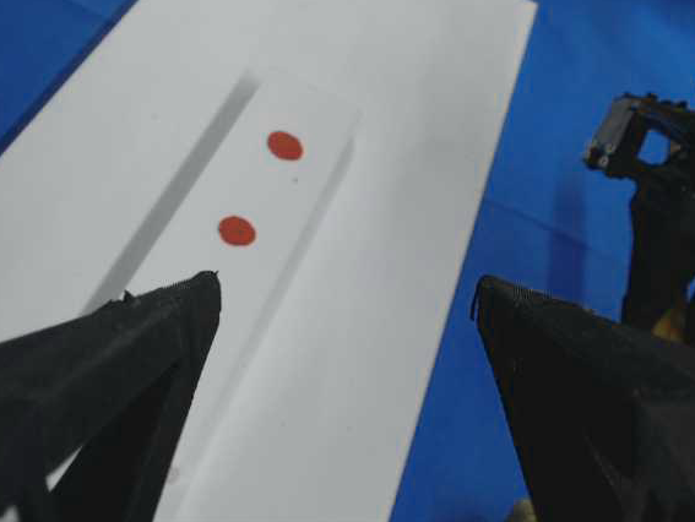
From the camera's point of view, is point 489,499 or point 45,36 farther away? Answer: Point 45,36, by depth.
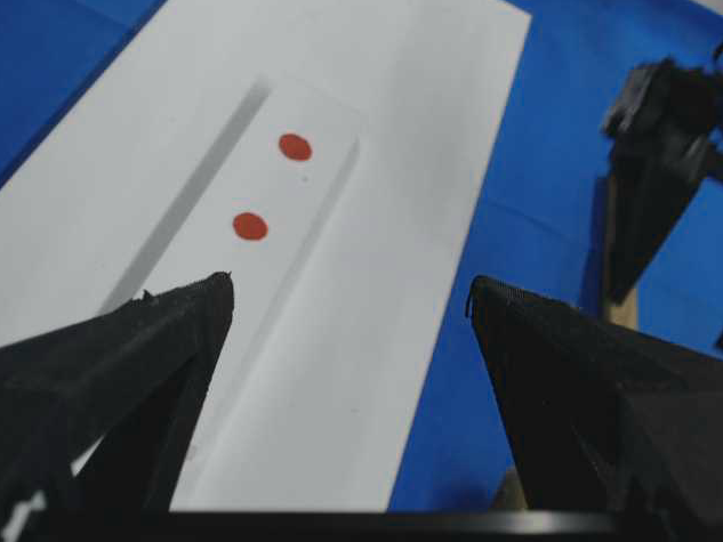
From the camera's point of view, is point 205,361 or point 656,366 farther away? Answer: Point 205,361, by depth.
